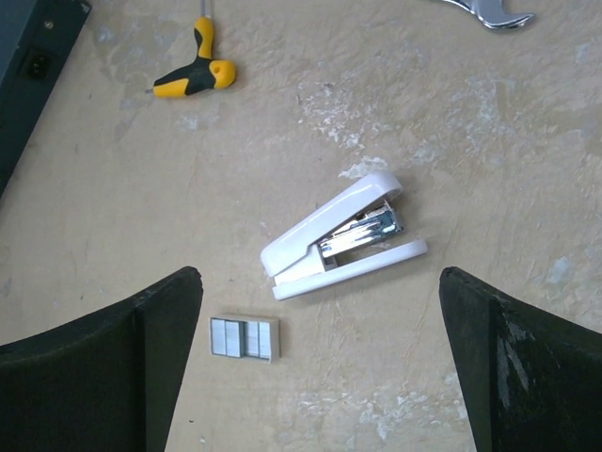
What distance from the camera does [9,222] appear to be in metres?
0.46

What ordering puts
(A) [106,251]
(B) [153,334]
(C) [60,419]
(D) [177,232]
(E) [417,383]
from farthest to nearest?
(A) [106,251] → (D) [177,232] → (E) [417,383] → (B) [153,334] → (C) [60,419]

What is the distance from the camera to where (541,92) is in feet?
0.71

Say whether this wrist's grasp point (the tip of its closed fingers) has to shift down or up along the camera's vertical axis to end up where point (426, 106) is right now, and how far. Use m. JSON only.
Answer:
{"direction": "up", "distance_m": 0.090}

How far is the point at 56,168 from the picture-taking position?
0.41 metres

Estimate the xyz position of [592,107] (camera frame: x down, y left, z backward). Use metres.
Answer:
(-0.062, -0.154, -0.206)

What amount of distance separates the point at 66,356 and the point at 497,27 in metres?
0.26

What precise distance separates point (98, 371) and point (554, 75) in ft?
0.81

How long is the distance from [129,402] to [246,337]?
0.696 feet

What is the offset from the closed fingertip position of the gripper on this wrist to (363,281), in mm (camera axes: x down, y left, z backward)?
(19, -34, -119)

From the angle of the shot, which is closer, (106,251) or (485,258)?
(485,258)

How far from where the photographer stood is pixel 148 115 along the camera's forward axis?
0.35 meters

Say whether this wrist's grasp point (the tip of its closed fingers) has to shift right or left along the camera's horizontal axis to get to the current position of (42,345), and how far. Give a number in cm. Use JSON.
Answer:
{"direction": "left", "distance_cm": 5.7}

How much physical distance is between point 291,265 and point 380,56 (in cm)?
14.5

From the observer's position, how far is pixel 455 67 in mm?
238

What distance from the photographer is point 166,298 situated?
11.9 centimetres

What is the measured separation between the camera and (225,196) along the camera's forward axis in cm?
31.9

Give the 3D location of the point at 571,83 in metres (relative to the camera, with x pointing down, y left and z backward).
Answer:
(-0.077, -0.145, -0.210)

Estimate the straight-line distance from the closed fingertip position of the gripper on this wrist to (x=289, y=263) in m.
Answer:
0.11

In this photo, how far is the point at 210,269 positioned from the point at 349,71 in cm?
18.2

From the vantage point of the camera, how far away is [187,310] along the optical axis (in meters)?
0.14

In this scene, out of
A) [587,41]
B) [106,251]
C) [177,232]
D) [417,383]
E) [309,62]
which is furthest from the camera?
[106,251]

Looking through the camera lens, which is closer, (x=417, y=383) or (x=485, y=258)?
(x=485, y=258)

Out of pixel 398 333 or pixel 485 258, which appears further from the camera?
pixel 398 333

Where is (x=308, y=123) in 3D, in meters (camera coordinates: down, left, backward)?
(-0.070, -0.006, -0.284)

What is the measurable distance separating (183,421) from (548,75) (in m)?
0.36

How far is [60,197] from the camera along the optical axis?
414 mm
